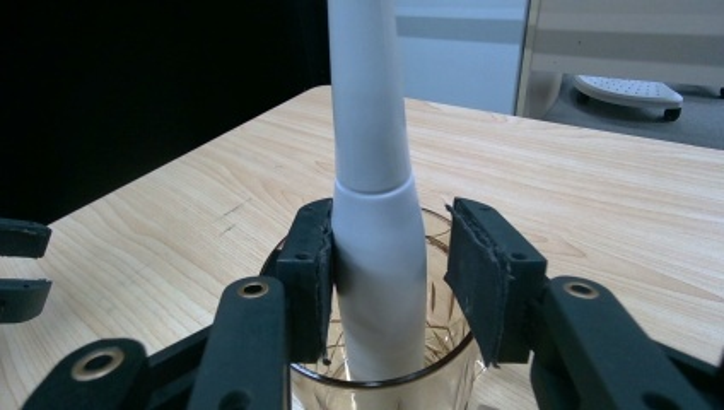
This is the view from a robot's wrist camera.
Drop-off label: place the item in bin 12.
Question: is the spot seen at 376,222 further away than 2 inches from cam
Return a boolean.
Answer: True

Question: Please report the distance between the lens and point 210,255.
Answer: 11.3 inches.

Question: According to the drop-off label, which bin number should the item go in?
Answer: Bin 12

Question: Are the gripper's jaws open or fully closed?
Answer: The jaws are partly open, with the white object between them.

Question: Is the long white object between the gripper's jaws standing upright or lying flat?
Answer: It is standing upright.

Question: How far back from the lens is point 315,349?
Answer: 3.1 inches.

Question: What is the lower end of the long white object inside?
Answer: A transparent amber-tinted glass

